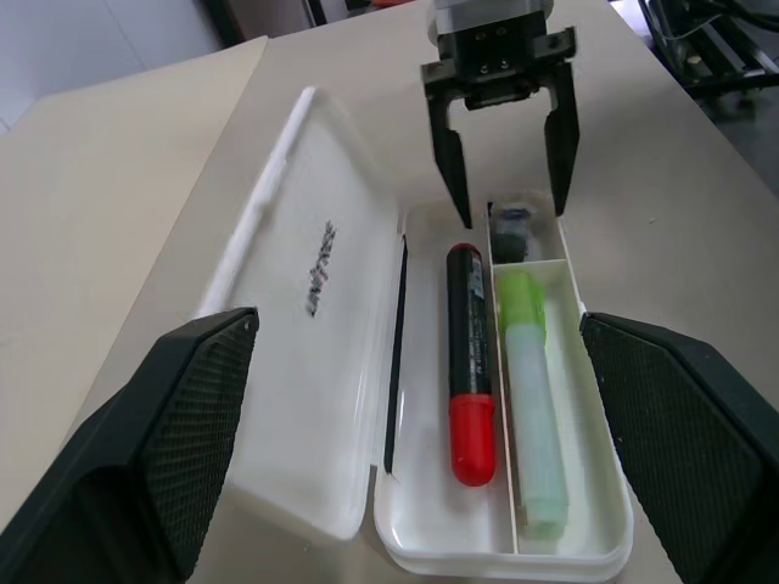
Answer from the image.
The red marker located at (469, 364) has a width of 18 millimetres.
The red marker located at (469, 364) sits 207 millimetres from the camera.
